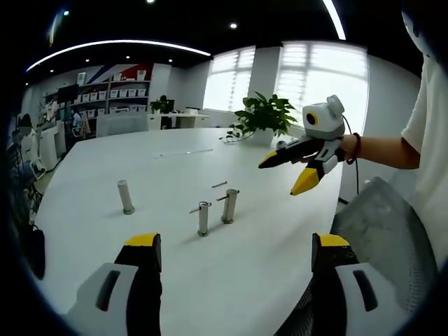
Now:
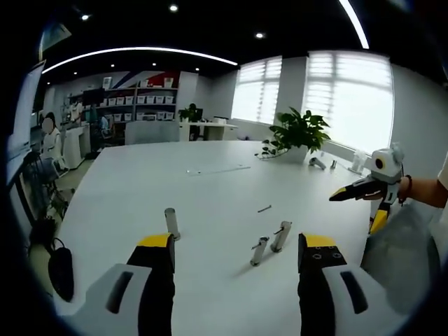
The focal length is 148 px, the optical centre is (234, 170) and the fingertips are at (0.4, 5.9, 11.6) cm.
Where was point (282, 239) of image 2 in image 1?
[230, 208]
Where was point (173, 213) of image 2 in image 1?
[126, 184]
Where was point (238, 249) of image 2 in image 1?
[187, 220]
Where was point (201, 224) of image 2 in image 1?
[156, 199]
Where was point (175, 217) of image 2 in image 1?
[128, 189]
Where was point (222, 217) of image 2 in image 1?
[177, 192]
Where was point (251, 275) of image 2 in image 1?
[199, 244]
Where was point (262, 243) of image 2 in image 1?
[203, 207]
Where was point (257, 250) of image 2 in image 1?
[200, 217]
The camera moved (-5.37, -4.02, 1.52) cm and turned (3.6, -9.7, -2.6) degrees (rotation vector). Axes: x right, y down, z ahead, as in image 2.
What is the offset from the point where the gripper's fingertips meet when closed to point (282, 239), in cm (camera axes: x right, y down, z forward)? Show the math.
Same point in image 1: (230, 208)
Lens distortion: too large to triangulate
Depth by eye ≈ 23.7 cm
Right of the camera ≈ 8.7 cm
Down from the camera ≈ 12.3 cm
From the fingertips = (right, down, depth) - fingertips = (8.7, 12.3, 23.7) - (0.4, 5.9, 11.6) = (8.3, 6.4, 12.1) cm
Between the fingers? no
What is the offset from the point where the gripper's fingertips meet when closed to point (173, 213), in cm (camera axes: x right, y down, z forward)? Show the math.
Same point in image 1: (126, 184)
Lens distortion: too large to triangulate
Depth by eye ≈ 22.6 cm
Right of the camera ≈ -10.1 cm
Down from the camera ≈ 7.1 cm
From the fingertips = (right, down, depth) - fingertips = (-10.1, 7.1, 22.6) - (0.4, 5.9, 11.6) = (-10.5, 1.2, 11.0) cm
Between the fingers? no
